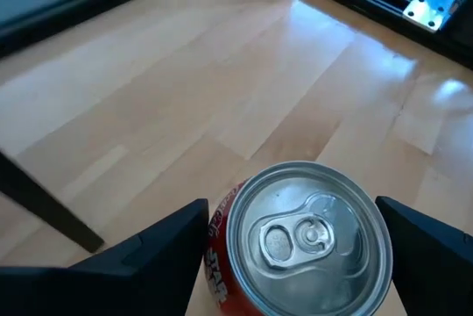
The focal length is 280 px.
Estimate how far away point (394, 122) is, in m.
0.262
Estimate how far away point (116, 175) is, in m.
0.204
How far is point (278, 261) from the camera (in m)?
0.080
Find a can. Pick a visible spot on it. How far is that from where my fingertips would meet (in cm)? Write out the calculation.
Where the fingertips would meet: pixel (286, 210), depth ≈ 11.0 cm
Can: pixel (299, 251), depth ≈ 8.2 cm
Forward = object depth - fingertip depth = 8.2 - 11.0 = -2.8 cm
Right of the fingertips ≈ 0.1 cm
Down from the fingertips ≈ 0.7 cm
Straight-line distance = sqrt(forward^2 + right^2 + down^2) = sqrt((-2.8)^2 + 0.1^2 + 0.7^2) = 2.9 cm
